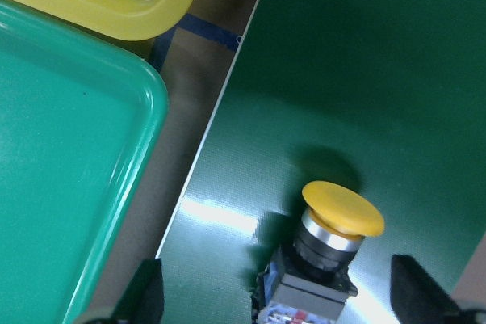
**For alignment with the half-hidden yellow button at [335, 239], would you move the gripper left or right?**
right

